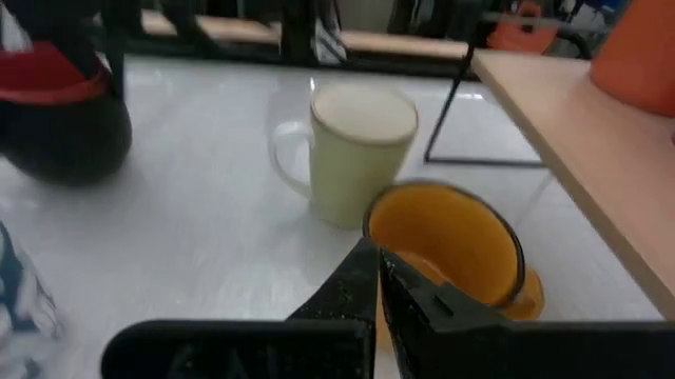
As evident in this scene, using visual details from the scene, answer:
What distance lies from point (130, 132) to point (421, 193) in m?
0.289

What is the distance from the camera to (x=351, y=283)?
2.88 inches

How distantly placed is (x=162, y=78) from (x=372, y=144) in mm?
389

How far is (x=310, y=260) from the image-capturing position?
31.6cm

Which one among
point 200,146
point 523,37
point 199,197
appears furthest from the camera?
point 523,37

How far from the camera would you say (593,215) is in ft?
0.668

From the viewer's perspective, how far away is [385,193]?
9.85 inches

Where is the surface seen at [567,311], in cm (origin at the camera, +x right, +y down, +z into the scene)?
(21.5, 11.2, 31.7)

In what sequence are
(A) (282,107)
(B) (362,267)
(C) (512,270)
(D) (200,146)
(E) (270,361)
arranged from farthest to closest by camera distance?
(A) (282,107)
(D) (200,146)
(C) (512,270)
(B) (362,267)
(E) (270,361)

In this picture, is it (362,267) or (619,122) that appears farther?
(619,122)

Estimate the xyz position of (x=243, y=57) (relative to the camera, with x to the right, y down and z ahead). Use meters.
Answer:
(-0.154, -0.218, 0.552)

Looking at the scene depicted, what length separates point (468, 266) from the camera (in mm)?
276

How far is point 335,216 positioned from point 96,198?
0.768 ft

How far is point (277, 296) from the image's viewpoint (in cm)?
28.7

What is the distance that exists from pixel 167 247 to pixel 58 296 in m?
0.082

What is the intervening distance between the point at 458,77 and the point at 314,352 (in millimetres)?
371

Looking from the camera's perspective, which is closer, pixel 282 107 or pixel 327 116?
pixel 327 116

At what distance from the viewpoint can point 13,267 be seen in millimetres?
178

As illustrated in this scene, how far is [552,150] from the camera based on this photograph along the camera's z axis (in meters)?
0.235

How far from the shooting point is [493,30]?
8.949ft

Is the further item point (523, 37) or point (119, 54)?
point (523, 37)

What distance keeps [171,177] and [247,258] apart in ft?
0.437

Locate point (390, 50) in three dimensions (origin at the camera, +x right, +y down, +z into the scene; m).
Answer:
(0.099, -0.268, 0.644)
